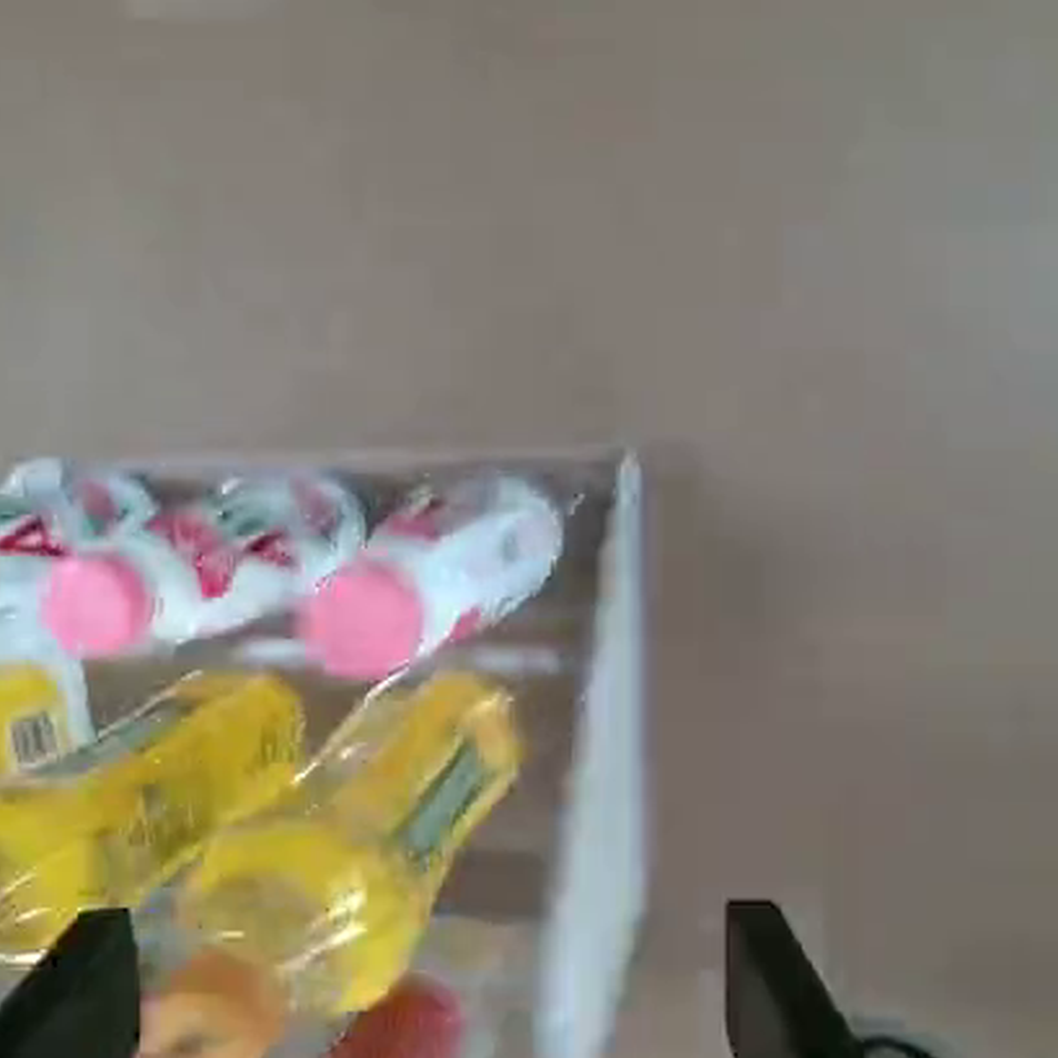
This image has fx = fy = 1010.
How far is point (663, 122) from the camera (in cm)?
47.2
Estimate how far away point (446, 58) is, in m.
0.494
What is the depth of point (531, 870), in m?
0.552
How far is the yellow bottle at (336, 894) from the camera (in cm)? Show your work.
Physical span ≈ 5.9 cm
Opposite edges: (266, 816), (402, 969)
Apparent span = √((402 − 266)² + (969 − 816)²) = 205 px
Depth = focal length × physical span ÷ apparent span = 1010 × 5.9 ÷ 205 = 29.1 cm
